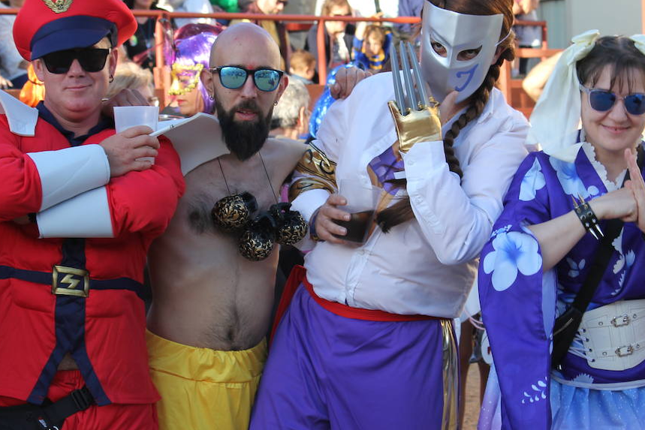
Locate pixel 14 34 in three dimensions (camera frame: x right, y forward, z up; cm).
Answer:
(-91, 314, 53)

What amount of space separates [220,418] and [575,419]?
3.47ft

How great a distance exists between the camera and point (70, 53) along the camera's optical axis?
3.02 meters

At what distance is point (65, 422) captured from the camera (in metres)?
2.93

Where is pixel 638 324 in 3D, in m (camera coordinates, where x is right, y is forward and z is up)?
(0.86, 2.91, -0.30)

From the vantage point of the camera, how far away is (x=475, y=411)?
712 cm

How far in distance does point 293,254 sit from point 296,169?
1338 millimetres

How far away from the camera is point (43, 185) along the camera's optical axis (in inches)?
110

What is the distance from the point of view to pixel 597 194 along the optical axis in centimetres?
290

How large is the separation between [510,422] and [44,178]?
4.53ft

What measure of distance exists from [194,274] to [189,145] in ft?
1.31

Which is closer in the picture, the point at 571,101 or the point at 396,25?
the point at 571,101

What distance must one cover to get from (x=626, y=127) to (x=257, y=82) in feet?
3.63

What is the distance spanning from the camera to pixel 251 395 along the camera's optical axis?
332 centimetres

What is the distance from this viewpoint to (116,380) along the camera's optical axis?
9.73 feet

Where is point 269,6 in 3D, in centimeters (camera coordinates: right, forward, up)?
(-51, 1042, 204)

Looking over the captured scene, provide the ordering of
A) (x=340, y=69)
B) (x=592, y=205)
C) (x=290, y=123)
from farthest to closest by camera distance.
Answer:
(x=290, y=123) > (x=340, y=69) > (x=592, y=205)

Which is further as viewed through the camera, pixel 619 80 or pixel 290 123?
pixel 290 123

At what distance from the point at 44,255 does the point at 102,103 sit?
0.53 metres

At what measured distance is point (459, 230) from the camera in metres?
2.90

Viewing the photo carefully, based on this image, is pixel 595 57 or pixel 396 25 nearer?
pixel 595 57

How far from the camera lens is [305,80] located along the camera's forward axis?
31.5 ft

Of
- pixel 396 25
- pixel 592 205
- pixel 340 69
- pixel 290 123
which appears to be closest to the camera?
pixel 592 205
